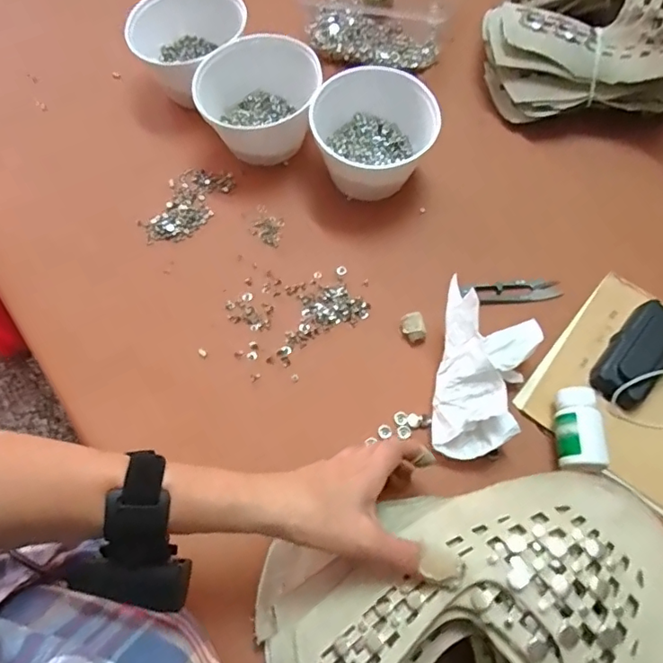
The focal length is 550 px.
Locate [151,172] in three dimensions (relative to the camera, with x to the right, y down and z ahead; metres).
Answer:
(-0.223, -0.196, 0.677)

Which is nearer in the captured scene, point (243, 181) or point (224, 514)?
point (224, 514)

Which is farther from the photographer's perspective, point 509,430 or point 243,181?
point 243,181

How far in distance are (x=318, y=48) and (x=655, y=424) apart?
1.815 feet

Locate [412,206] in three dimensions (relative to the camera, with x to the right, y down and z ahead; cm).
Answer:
(8.9, -13.7, 59.6)

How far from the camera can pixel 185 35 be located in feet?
2.14

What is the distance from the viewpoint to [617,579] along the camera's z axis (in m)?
0.34

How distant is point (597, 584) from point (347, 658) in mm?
166

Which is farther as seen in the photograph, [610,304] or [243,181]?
[243,181]

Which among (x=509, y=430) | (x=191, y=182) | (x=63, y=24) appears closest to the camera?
(x=509, y=430)

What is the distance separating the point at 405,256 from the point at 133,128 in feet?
1.20

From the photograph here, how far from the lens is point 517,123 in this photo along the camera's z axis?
0.63 metres

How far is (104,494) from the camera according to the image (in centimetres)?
31.7

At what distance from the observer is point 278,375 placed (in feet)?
1.71

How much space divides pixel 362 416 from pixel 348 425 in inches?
0.67

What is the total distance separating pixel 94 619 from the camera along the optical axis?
350 millimetres

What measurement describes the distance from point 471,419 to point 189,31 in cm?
55.1

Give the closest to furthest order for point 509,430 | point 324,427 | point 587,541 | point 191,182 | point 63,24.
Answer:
1. point 587,541
2. point 509,430
3. point 324,427
4. point 191,182
5. point 63,24

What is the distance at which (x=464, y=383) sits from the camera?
47.0 centimetres

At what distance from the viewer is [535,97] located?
604 mm

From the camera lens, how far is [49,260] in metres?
0.71

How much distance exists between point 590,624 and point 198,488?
9.96 inches

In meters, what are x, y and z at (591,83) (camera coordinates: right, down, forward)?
(0.280, -0.267, 0.588)
